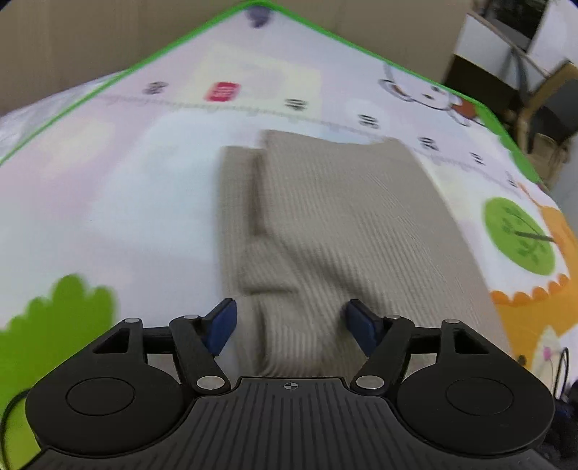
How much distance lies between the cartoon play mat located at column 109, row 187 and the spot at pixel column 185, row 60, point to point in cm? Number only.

26.5

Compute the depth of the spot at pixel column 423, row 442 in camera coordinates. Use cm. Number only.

4.0

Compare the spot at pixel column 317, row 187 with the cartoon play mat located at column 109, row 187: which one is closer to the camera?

spot at pixel column 317, row 187

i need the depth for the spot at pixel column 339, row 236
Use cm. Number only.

16.0

